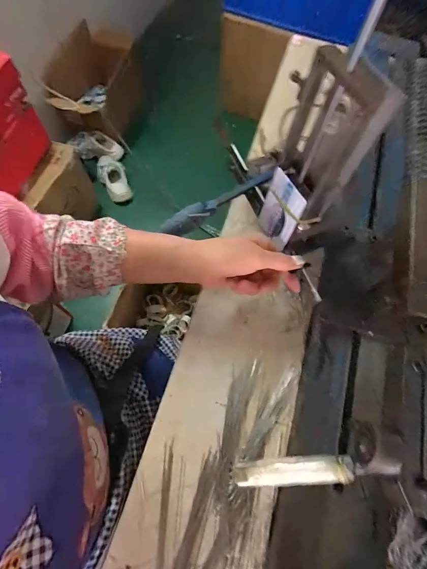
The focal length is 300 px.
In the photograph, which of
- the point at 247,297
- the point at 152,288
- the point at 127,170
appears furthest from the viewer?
the point at 127,170

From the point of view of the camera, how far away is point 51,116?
139.2 cm

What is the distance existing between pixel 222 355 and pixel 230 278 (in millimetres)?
114

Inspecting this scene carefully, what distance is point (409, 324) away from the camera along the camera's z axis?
0.859ft

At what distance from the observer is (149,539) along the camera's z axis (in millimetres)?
319

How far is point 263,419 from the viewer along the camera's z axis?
368 mm

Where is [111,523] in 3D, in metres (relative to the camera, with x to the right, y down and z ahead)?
(-0.112, 0.262, 0.325)

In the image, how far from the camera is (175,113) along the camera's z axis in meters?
1.398

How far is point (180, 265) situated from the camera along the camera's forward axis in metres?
0.326

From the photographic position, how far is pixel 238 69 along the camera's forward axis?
1250 millimetres

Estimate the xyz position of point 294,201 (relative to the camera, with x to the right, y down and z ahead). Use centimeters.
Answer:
(8.3, -8.4, 30.4)

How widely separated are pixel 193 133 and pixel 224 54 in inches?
13.04

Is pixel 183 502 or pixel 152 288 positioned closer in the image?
pixel 183 502

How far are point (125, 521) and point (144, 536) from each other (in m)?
0.026

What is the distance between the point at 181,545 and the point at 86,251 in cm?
33.0

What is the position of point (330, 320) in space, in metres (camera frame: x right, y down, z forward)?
(0.154, 0.048, 0.392)

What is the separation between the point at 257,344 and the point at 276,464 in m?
0.175

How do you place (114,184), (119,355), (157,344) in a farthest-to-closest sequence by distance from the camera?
1. (114,184)
2. (157,344)
3. (119,355)

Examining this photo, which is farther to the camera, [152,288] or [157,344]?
[152,288]

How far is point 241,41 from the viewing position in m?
1.160

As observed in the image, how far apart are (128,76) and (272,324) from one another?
142.1 cm

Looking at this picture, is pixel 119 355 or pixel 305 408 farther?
pixel 119 355

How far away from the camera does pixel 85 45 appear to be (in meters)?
1.333
